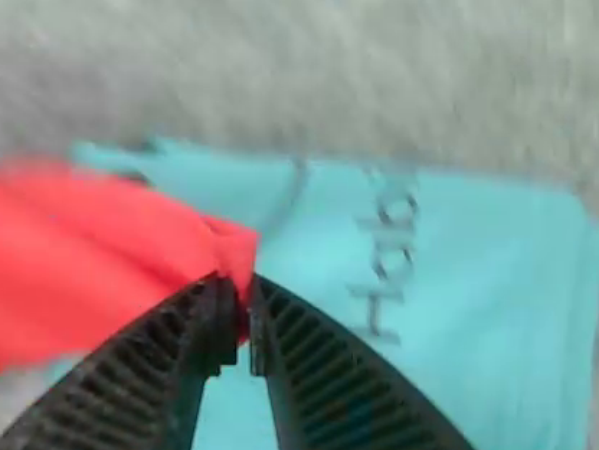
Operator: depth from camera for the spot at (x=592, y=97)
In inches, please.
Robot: 9.2 inches
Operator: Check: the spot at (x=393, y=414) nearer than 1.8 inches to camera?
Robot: no
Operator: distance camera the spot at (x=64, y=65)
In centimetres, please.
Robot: 20.0 centimetres
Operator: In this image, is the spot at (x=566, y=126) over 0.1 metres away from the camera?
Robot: yes
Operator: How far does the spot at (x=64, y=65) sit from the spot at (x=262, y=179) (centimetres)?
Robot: 7.2 centimetres
